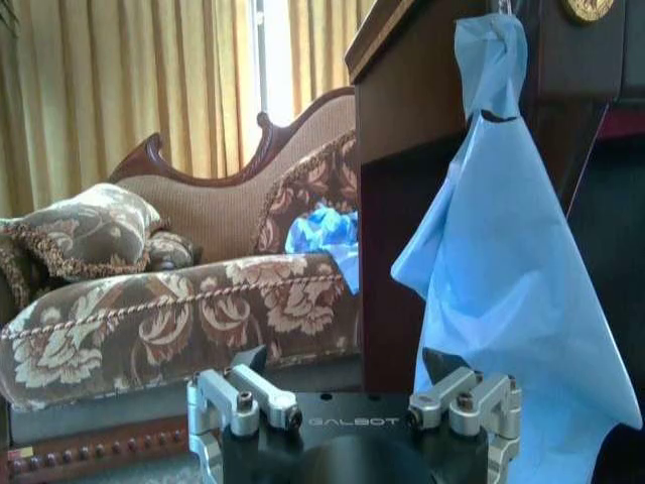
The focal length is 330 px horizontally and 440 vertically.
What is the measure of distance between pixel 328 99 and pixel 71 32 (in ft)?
5.534

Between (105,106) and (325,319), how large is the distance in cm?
206.0

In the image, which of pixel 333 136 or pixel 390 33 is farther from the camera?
pixel 333 136

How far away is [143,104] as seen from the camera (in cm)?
217.0

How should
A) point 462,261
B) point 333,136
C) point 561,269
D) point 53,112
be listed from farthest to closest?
point 53,112 → point 333,136 → point 462,261 → point 561,269

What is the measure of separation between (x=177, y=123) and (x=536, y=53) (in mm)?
2371

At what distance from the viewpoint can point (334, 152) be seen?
164.2cm

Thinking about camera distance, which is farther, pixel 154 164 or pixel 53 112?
pixel 53 112

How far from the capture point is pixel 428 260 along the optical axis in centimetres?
32.4

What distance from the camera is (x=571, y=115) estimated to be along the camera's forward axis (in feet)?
0.847

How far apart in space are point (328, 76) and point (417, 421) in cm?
252.5

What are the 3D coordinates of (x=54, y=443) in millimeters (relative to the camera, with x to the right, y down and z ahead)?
(-729, 395, 876)

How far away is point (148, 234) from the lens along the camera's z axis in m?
1.415

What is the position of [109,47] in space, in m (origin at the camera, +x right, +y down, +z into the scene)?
(-1.414, -0.982, 2.127)

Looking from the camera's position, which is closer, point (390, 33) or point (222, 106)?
point (390, 33)

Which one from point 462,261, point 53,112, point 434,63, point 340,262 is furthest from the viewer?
point 53,112

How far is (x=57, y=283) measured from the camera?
937mm

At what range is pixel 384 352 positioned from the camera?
0.630m

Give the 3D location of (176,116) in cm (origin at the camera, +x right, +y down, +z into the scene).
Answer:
(-101.7, -67.5, 223.4)

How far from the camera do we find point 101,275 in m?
0.952

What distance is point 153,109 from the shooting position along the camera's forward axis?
218.0cm

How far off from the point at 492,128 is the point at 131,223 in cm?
122.6

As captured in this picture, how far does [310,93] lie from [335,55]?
11.67 inches
